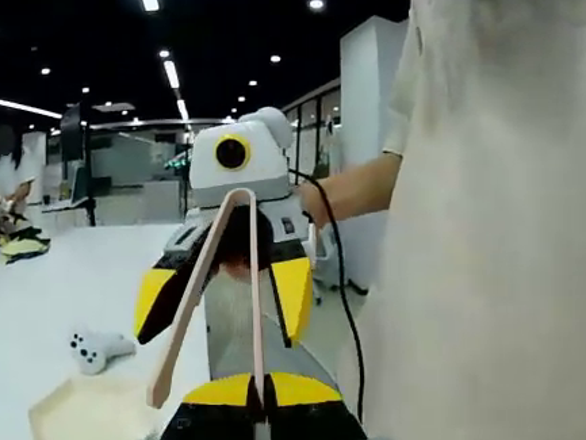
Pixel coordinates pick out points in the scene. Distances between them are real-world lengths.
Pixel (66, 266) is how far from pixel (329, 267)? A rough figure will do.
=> 79 in.
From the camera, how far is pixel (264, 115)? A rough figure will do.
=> 9 in.
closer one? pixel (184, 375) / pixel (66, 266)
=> Pixel (184, 375).
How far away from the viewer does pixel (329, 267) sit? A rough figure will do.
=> 96 in.
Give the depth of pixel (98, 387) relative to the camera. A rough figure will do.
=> 13 in.
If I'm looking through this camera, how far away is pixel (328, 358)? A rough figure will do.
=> 65 in.
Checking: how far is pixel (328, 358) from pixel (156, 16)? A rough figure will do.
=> 144 in.
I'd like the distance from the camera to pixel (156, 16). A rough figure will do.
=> 92 in.
